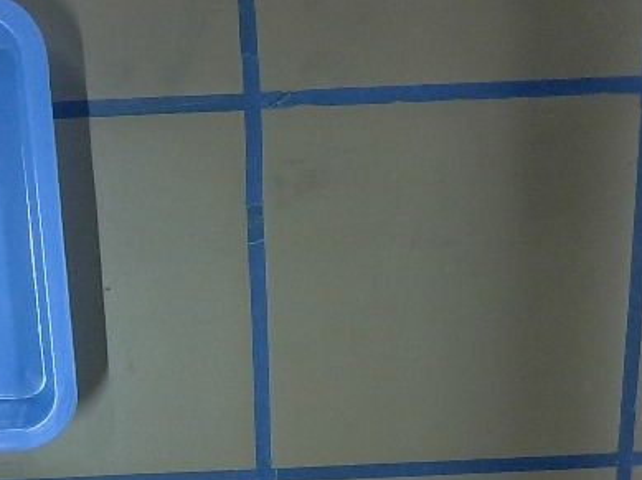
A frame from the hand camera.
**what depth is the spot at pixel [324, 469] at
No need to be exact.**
20in.

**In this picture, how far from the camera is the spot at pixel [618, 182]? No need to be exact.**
19in.

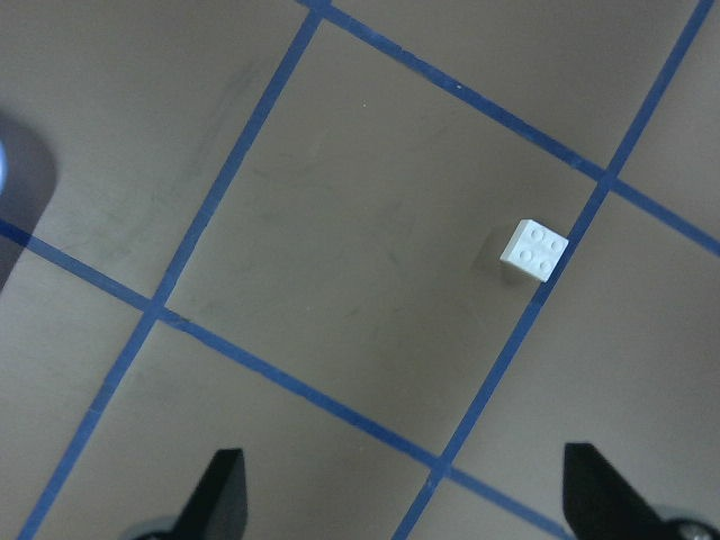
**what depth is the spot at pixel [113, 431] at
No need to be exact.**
15in.

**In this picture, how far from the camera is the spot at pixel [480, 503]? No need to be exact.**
15in.

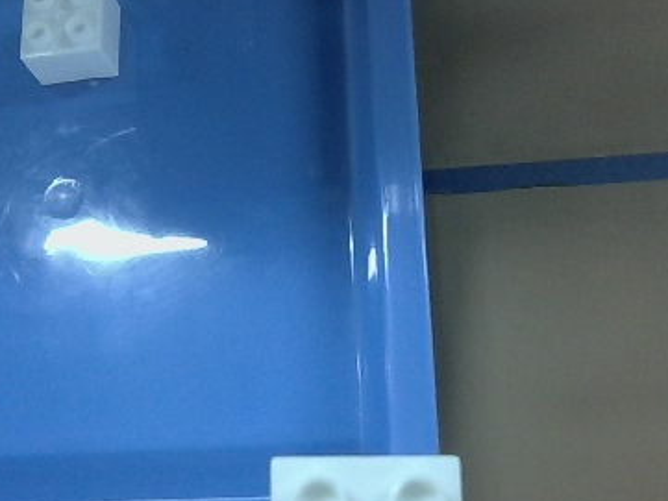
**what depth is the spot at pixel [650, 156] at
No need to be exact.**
12in.

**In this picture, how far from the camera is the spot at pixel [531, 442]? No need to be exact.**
10in.

